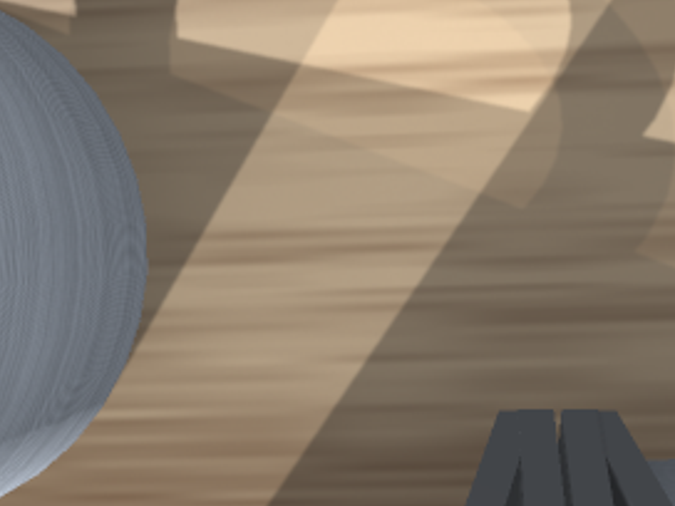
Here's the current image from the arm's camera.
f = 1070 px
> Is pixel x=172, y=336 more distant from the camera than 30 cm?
nope
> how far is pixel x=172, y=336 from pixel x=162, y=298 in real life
About 0.6 cm.
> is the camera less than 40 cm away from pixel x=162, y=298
yep
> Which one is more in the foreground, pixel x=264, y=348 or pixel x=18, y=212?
Pixel x=18, y=212, by the look of it.
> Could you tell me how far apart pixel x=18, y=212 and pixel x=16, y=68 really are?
About 2.5 cm, straight-line.
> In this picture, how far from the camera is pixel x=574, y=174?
Pixel x=574, y=174 sits about 15.5 cm away.
